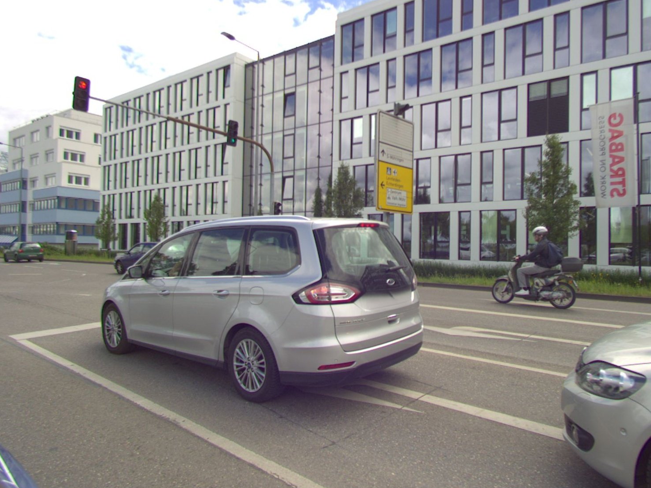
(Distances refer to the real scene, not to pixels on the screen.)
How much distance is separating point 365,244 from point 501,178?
23.7 metres

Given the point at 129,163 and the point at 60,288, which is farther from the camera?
the point at 129,163

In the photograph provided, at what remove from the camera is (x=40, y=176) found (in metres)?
71.2

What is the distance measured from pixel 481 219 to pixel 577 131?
6882 millimetres

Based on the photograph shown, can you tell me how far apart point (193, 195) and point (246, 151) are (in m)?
7.05

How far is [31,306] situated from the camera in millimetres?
10551

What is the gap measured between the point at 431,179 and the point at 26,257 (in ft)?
91.9

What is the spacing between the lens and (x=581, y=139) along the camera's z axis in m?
22.7

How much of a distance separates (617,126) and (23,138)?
289 feet

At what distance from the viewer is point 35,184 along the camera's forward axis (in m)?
73.2

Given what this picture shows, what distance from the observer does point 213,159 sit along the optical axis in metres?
42.2

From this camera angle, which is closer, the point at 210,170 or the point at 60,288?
the point at 60,288

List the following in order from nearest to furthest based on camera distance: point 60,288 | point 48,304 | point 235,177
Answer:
point 48,304, point 60,288, point 235,177

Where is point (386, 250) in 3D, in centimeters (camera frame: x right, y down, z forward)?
(58, 6, 415)

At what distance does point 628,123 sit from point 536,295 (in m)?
11.3

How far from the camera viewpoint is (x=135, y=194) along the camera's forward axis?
50755mm

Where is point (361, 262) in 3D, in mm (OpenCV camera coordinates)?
(323, 162, 3900)

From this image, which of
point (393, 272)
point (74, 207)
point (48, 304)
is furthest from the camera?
point (74, 207)

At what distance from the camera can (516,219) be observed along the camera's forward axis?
2462cm

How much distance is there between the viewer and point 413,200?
16803mm

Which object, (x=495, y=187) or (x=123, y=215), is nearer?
(x=495, y=187)

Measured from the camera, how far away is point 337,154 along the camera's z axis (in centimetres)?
3301

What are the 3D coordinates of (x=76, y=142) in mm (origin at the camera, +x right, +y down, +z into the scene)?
(-38227, -15179, 69762)
